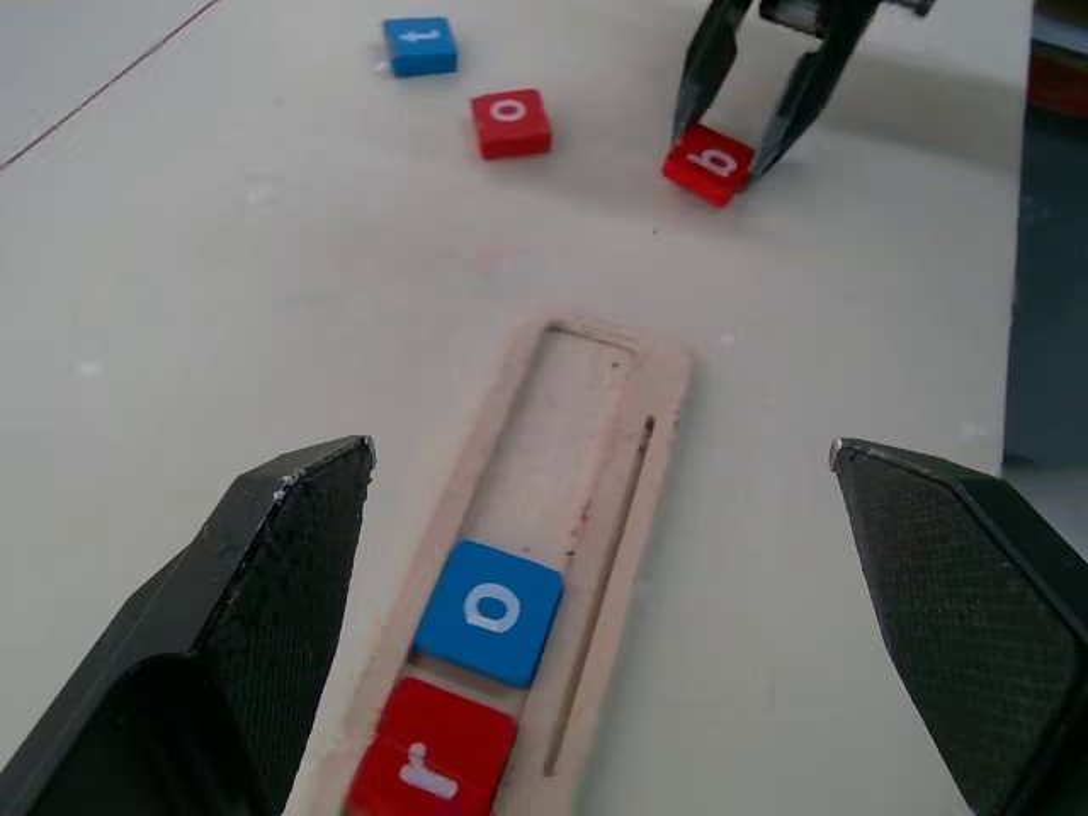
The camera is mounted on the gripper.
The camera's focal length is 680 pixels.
The range from the camera to the red letter block near (512, 119) is 0.276 meters.
Side to side, the width of the red letter block near (512, 119) is about 0.029 meters.
